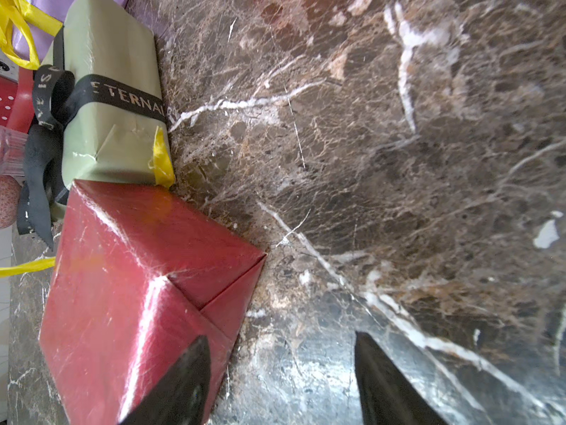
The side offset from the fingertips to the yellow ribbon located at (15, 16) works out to 12 in left.
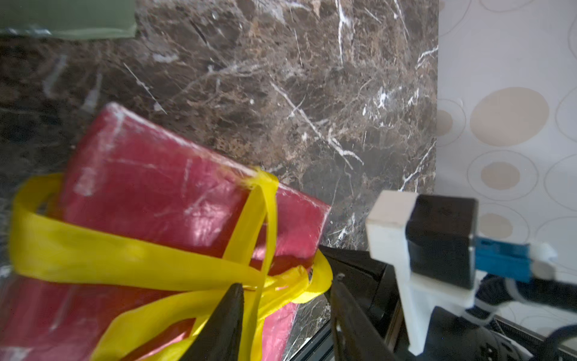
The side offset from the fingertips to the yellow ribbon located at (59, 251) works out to 3 in left.
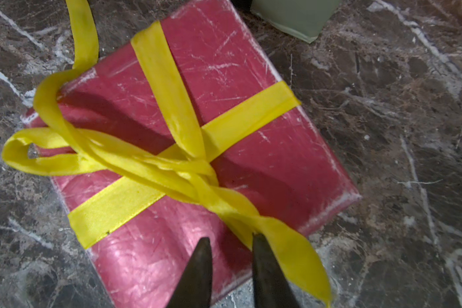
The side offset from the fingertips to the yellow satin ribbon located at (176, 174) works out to 1 in left.
